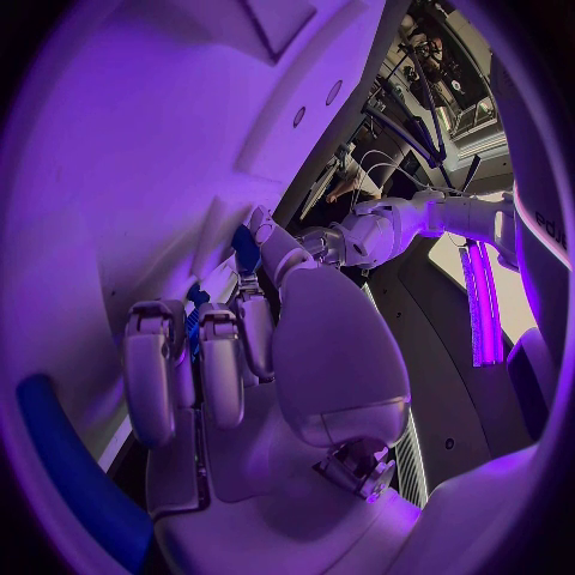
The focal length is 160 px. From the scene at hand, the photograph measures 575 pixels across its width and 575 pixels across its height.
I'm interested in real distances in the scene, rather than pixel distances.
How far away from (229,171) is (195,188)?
2.5 cm

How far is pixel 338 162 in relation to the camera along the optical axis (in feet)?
4.198

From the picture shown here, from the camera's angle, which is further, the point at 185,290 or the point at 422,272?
the point at 422,272

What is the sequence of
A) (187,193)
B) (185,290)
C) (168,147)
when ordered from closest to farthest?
1. (168,147)
2. (187,193)
3. (185,290)

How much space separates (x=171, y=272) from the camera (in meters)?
0.082

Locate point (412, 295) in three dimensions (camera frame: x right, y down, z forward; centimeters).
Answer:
(176.8, 8.0, 177.0)

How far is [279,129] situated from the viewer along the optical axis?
0.076m

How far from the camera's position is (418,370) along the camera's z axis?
1263 mm

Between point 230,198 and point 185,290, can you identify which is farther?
point 185,290

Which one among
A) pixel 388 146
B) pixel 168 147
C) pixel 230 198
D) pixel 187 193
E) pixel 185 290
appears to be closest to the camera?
pixel 168 147

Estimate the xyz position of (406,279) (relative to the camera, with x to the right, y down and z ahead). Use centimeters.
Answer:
(184.7, -9.8, 198.1)

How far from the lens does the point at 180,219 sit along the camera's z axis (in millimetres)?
66

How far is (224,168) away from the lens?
7.4 cm

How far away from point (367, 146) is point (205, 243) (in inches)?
58.58

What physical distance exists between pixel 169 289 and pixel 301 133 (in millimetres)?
135

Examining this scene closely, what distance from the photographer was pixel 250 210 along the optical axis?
0.124 m

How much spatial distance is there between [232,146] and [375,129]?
1508mm

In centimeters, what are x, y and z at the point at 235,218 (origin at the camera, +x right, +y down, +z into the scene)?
(-3.3, -3.9, 10.6)

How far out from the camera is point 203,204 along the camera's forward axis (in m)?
0.076

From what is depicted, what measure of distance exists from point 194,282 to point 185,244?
0.047m

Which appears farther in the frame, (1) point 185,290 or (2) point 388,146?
(2) point 388,146

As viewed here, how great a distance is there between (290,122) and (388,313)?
2.616 meters

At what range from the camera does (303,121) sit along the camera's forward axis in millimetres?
94
